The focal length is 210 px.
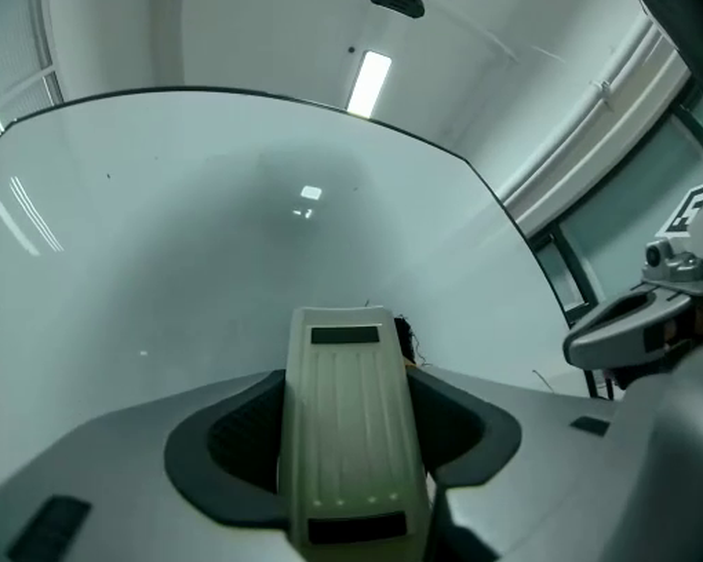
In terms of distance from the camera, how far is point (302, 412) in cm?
7.4

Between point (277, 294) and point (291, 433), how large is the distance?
0.09 m

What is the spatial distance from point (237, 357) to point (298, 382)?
51 millimetres

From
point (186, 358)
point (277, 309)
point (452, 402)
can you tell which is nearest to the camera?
point (452, 402)

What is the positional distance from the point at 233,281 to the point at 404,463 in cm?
13.6

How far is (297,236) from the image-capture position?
0.17 m

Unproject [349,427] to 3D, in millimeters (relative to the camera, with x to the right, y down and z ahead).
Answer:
(0, 57, 72)

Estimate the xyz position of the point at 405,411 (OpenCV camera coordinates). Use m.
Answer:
(0.022, 0.052, 0.075)

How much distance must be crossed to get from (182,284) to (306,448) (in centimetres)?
11.8

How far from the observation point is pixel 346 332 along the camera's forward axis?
9.2cm

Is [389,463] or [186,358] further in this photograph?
[186,358]

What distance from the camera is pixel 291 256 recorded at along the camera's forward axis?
0.516 feet

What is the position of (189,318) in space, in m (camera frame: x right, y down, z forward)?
(-0.096, 0.023, 0.103)

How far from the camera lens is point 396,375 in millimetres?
85

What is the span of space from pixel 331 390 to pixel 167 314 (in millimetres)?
105

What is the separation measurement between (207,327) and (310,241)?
0.10m

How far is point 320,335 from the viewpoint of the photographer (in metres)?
0.09

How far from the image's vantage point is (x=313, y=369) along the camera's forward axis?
0.276 ft

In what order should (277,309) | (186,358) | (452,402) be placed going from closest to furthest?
(452,402)
(186,358)
(277,309)

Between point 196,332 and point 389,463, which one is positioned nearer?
point 389,463

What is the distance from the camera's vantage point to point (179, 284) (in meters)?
0.11

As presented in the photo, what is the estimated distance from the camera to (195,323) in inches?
4.08

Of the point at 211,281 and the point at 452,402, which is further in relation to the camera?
the point at 211,281
